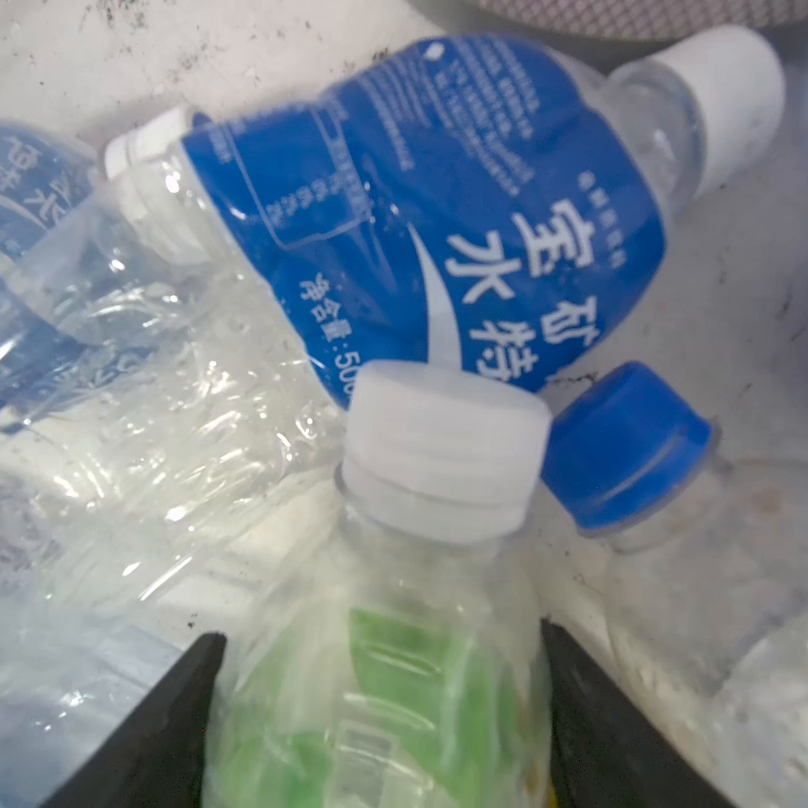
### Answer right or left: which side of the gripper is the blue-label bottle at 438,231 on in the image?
right

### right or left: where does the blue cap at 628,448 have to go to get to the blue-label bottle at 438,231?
left

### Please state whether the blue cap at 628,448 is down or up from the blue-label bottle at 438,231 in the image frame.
down

